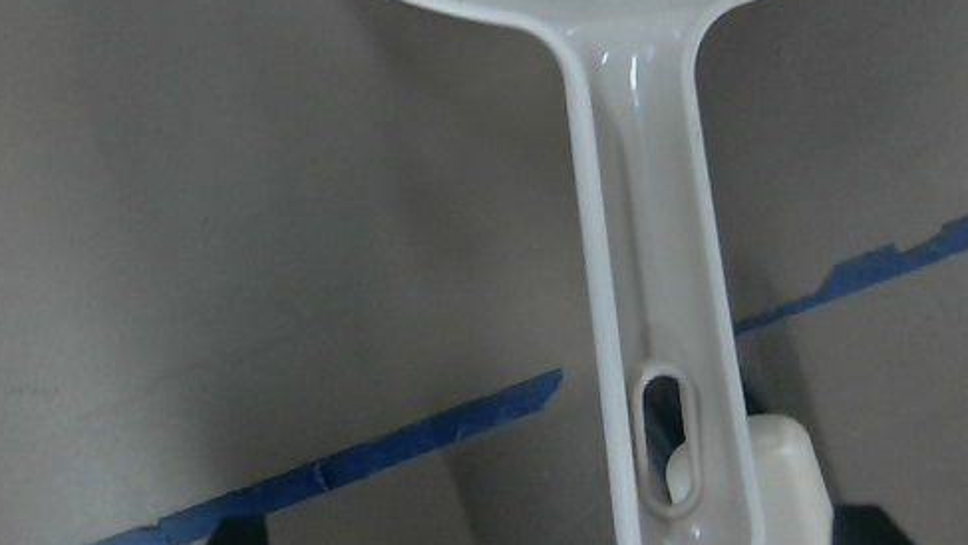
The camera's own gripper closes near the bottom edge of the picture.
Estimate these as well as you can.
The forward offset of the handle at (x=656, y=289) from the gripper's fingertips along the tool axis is 2 in.
